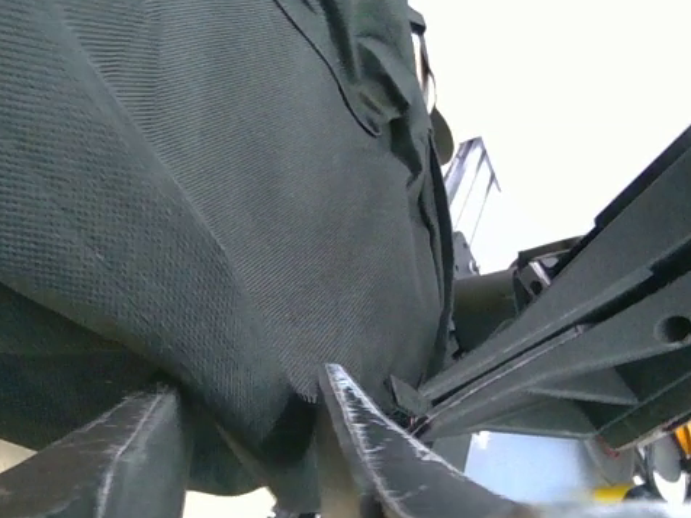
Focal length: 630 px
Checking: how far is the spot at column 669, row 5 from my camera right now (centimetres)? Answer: 62.3 centimetres, roughly.
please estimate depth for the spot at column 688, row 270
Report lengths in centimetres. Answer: Its depth is about 19.9 centimetres.
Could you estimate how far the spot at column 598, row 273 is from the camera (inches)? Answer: Its depth is about 8.0 inches.
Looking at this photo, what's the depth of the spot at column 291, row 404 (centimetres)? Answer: Estimated at 14.7 centimetres.
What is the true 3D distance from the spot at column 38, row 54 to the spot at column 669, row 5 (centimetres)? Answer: It comes to 66.7 centimetres.
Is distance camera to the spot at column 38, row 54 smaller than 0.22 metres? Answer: yes
